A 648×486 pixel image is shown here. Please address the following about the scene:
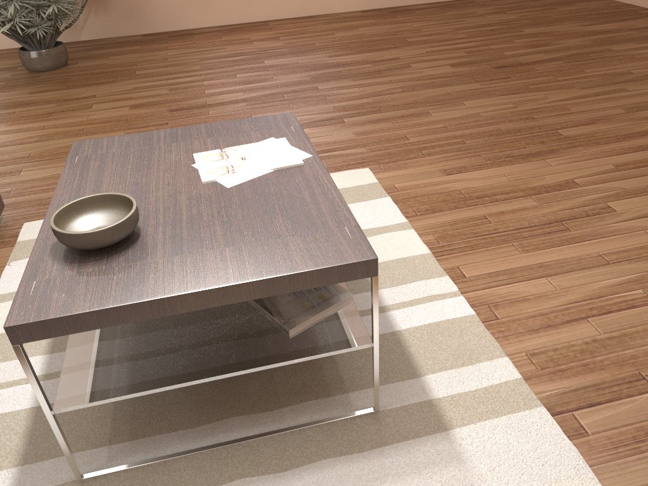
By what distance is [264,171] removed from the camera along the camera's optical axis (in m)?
1.81

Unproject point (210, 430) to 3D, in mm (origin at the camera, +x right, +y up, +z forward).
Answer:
(-331, -547, 1636)

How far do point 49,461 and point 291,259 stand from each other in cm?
92

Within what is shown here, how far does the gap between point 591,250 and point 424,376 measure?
103 centimetres

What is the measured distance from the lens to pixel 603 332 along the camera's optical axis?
190cm

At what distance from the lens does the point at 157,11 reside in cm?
635

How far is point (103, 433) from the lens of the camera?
1652 millimetres

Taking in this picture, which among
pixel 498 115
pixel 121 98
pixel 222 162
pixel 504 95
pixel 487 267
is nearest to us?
pixel 222 162

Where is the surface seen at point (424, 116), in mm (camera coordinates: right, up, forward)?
(665, 832, 3698)

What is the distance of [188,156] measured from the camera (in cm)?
195

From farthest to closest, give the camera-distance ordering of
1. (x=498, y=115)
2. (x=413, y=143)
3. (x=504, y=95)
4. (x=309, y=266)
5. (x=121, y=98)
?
(x=121, y=98) > (x=504, y=95) > (x=498, y=115) > (x=413, y=143) > (x=309, y=266)

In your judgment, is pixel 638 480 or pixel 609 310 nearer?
pixel 638 480

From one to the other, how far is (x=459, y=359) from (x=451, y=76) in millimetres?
3140

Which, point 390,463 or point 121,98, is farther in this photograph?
point 121,98

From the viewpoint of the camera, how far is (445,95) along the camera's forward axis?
13.2 ft

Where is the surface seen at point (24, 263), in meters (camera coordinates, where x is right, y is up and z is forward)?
(-1.31, -0.09, 2.47)

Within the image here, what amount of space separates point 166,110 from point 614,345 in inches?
132

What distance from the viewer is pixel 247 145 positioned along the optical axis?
1987mm

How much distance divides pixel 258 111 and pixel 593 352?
9.36 feet

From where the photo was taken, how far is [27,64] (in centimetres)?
521

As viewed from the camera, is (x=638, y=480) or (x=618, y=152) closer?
(x=638, y=480)

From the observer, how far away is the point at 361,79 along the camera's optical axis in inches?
176

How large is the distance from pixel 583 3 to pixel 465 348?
19.9 ft
